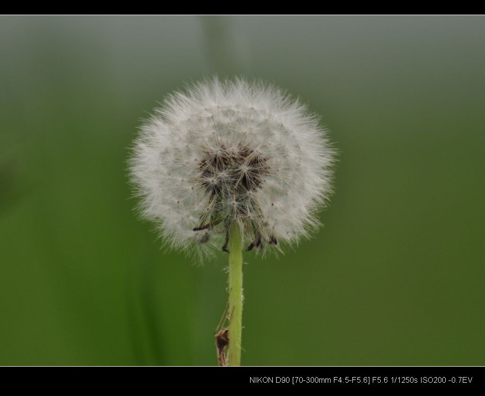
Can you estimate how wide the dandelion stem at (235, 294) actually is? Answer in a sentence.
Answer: The dandelion stem at (235, 294) has a width of 0.3cm.
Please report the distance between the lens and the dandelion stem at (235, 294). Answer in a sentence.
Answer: The estimated depth of the dandelion stem at (235, 294) from the camera is 15.2cm.
